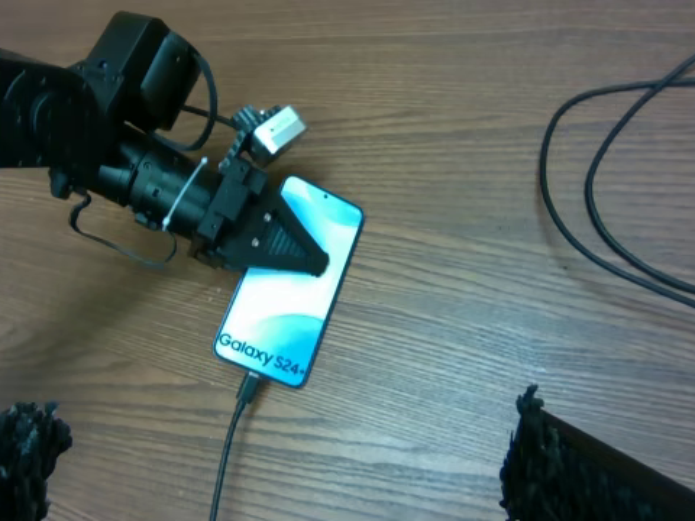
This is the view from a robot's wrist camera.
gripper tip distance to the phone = 27.0 centimetres
